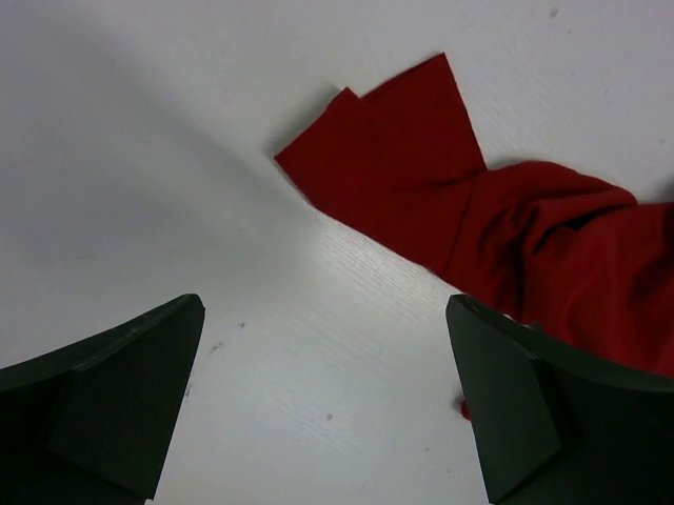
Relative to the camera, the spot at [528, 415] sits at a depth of 3 in.
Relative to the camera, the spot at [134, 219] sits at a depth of 9 in.
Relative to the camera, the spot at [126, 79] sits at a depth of 9 in.
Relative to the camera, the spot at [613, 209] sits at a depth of 11 in.
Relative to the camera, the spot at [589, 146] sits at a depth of 11 in.
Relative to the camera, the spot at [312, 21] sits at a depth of 9 in.
